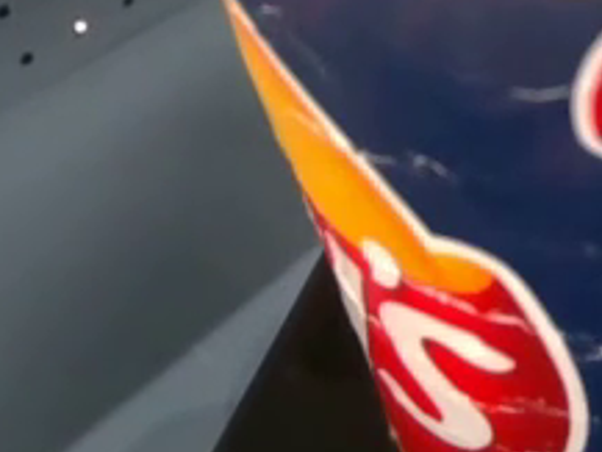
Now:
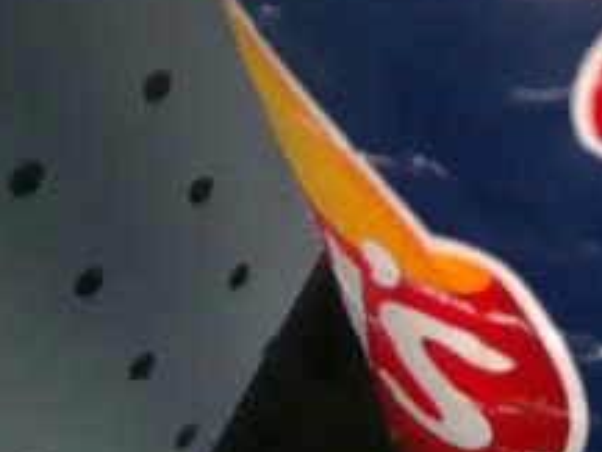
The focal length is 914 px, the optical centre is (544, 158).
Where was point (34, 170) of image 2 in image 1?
out of view
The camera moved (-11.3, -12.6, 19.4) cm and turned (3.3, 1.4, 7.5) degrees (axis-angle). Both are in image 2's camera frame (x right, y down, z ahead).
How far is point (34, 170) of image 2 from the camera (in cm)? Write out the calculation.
Match in image 1: out of view, so can't triangulate
Depth by eye: about 13.0 cm
